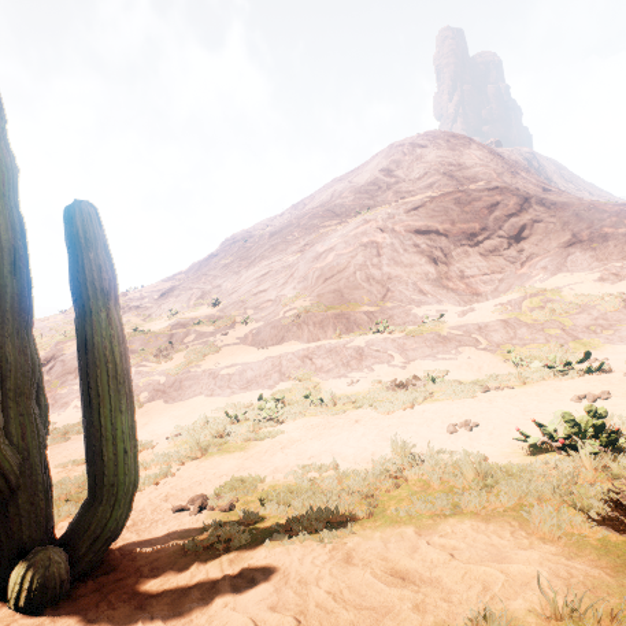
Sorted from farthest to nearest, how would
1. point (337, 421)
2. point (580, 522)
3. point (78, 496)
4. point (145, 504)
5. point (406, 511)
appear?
point (337, 421)
point (78, 496)
point (145, 504)
point (406, 511)
point (580, 522)

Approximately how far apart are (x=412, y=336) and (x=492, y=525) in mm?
12801

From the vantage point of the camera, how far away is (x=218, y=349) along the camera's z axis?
766 inches

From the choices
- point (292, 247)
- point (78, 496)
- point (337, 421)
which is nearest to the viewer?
point (78, 496)

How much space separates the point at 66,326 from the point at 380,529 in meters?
33.1

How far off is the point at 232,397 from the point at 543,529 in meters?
13.1

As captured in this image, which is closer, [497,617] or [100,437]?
[497,617]

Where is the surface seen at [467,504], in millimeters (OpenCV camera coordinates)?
(1314, 1624, 3556)

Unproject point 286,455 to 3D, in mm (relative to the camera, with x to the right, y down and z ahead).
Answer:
(-393, 2252, 6807)

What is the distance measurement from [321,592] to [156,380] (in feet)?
55.4

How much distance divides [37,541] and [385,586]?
252 centimetres

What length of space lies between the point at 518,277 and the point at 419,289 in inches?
204

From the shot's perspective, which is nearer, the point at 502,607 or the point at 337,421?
the point at 502,607

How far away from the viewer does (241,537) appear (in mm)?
3519

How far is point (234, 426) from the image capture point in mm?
9791

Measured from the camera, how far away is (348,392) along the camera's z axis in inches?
516

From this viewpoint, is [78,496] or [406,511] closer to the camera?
[406,511]

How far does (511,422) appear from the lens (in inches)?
263

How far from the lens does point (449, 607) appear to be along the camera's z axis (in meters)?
2.18

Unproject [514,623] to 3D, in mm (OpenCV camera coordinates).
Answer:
(951, 1466, 1940)

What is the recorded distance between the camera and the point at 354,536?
330 centimetres

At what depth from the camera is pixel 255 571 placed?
9.60 ft

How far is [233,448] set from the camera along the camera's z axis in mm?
7963
